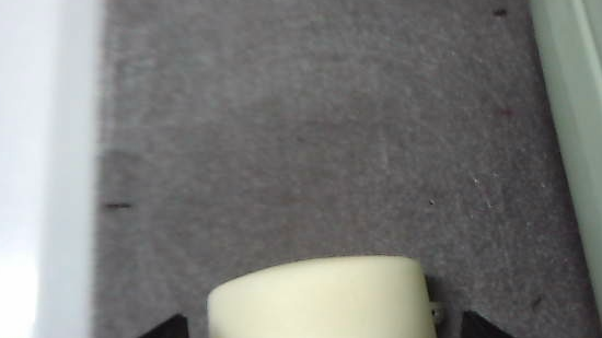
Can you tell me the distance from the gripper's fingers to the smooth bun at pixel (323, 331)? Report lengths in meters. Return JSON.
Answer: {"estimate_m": 0.003}
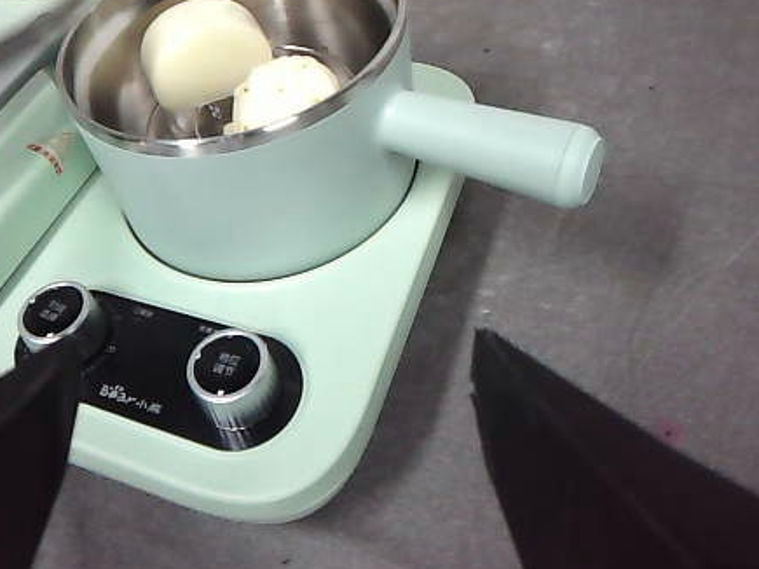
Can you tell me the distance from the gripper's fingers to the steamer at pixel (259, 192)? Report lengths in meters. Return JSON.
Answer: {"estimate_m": 0.188}
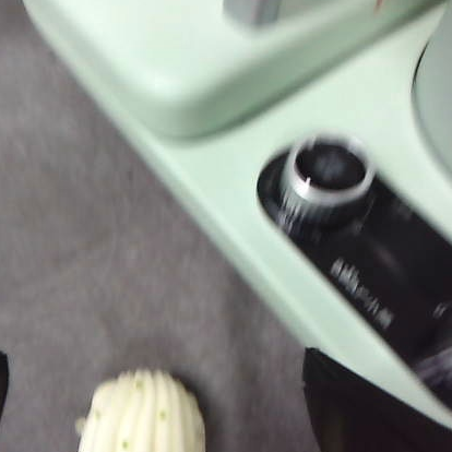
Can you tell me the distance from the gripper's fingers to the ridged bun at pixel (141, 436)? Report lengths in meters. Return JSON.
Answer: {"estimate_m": 0.087}
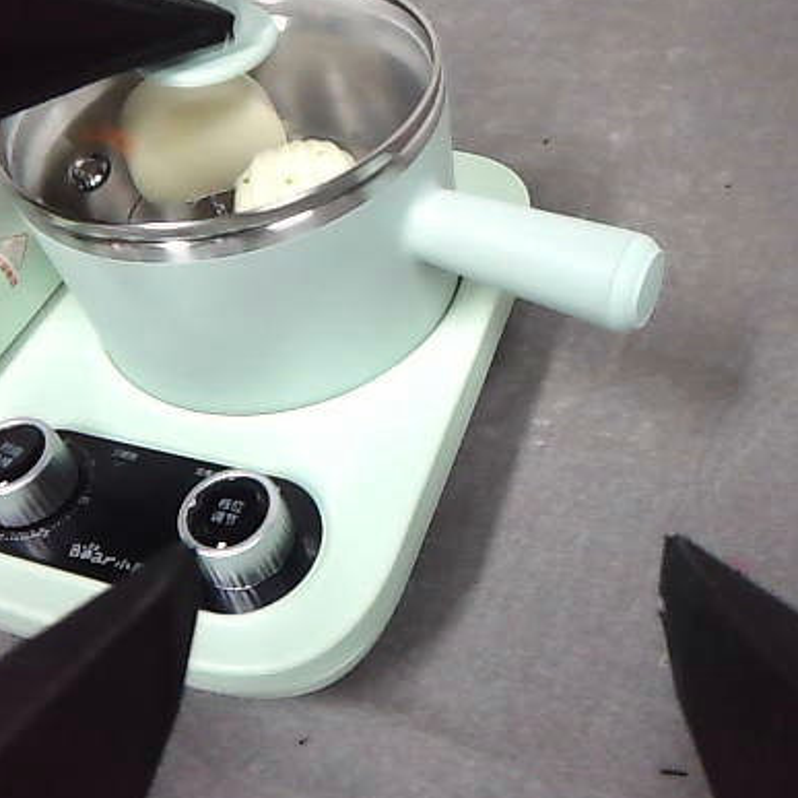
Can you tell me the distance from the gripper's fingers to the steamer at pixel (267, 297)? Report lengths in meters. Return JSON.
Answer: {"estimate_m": 0.187}
